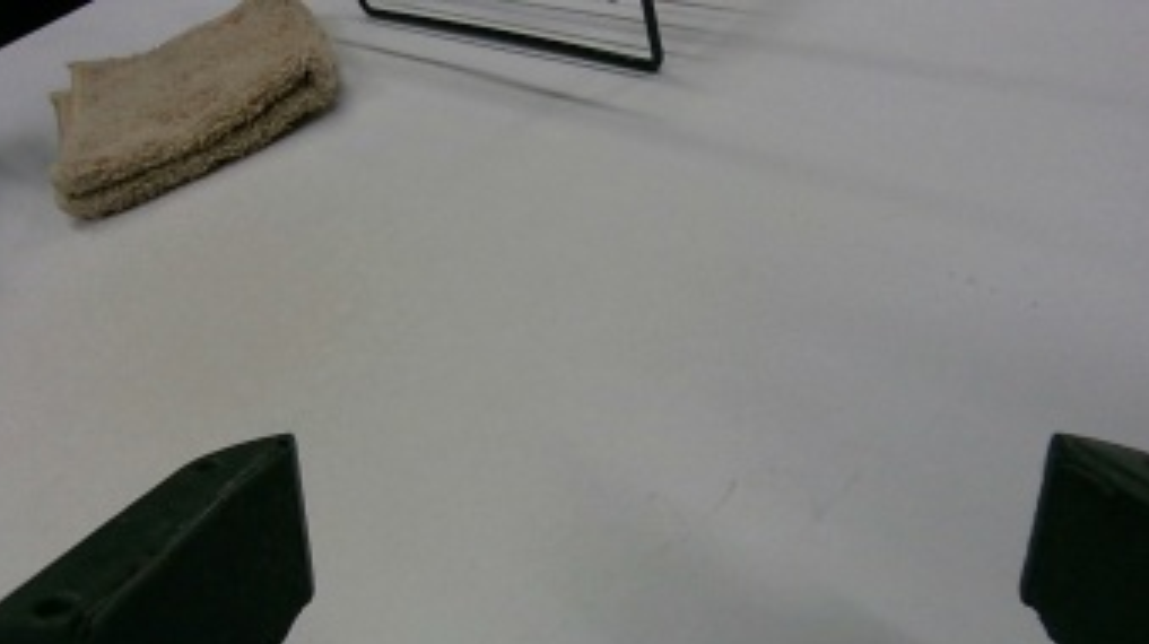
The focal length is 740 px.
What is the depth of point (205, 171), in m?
0.306
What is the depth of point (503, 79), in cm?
30.0
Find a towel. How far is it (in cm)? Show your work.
Pixel: (171, 110)
Edge pixels: (57, 151), (331, 51)
Apparent size = √((331 − 57)² + (151 − 51)²) = 292 px
Actual size ≈ 12.6 cm
Distance = focal length × actual size ÷ apparent size = 740 × 12.6 ÷ 292 = 31.9 cm
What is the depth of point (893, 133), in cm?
22.1
